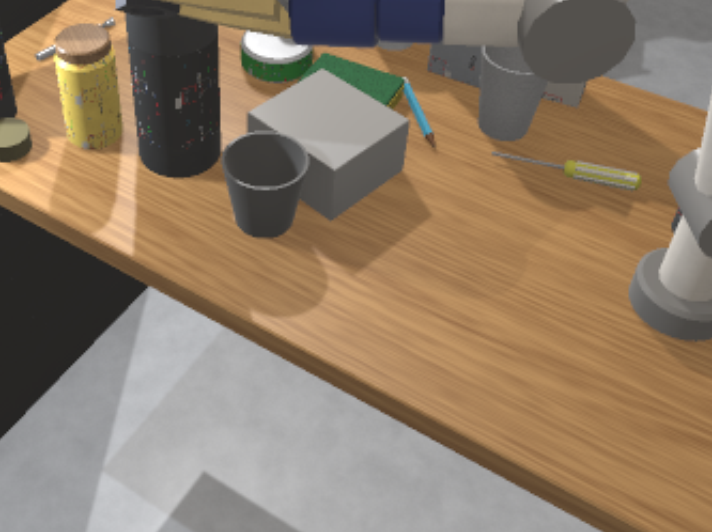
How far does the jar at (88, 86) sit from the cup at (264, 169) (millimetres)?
approx. 196 mm

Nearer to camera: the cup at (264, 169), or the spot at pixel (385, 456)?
the cup at (264, 169)

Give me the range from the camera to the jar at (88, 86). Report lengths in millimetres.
approx. 914 mm

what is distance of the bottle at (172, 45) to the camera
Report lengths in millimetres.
approx. 841 mm

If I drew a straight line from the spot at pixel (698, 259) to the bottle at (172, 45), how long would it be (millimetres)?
approx. 484 mm

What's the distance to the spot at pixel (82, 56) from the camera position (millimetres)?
approx. 889 mm

